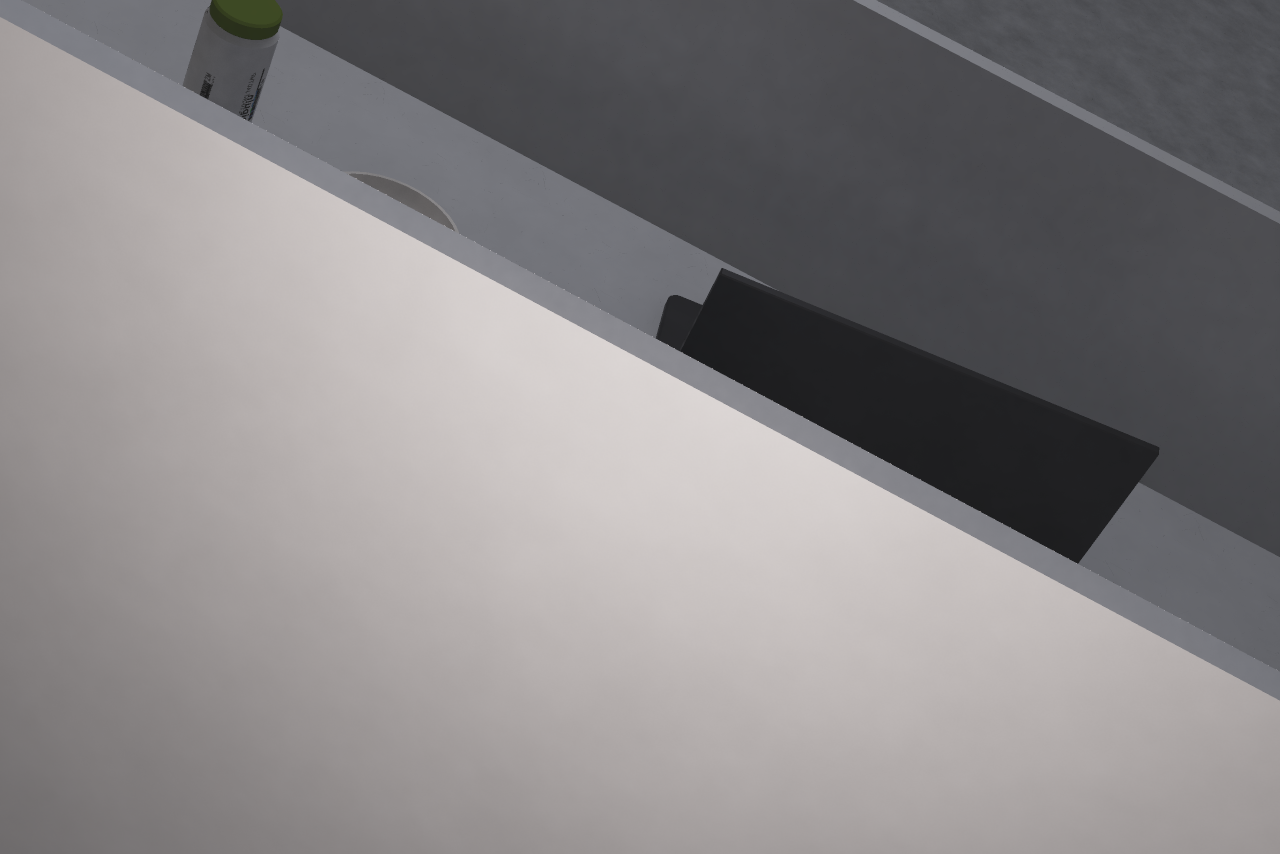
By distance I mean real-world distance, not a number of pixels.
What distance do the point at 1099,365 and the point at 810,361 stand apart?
52.2 centimetres

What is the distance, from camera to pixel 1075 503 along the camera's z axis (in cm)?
191.8

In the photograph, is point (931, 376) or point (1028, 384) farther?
point (1028, 384)

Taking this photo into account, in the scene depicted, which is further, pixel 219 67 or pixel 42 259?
pixel 219 67

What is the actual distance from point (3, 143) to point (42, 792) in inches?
16.67

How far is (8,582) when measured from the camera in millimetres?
1396

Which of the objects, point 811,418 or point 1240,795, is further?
point 811,418

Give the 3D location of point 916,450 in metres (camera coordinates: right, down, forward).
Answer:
(0.206, 0.017, 1.914)

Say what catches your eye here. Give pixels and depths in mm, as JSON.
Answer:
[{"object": "jar", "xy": [234, 53], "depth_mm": 2015}]

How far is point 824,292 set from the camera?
236.4 cm

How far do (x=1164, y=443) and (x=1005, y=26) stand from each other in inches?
92.76

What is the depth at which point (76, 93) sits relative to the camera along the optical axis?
1208mm

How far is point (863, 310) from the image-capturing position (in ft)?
7.746

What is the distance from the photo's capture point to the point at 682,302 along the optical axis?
2.162 meters

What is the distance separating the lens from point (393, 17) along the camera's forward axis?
2.360 metres

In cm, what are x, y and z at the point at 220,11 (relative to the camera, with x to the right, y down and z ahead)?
(-32.7, -32.3, 200.3)

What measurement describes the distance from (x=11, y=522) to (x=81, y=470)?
0.065 m

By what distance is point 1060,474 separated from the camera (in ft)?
6.239
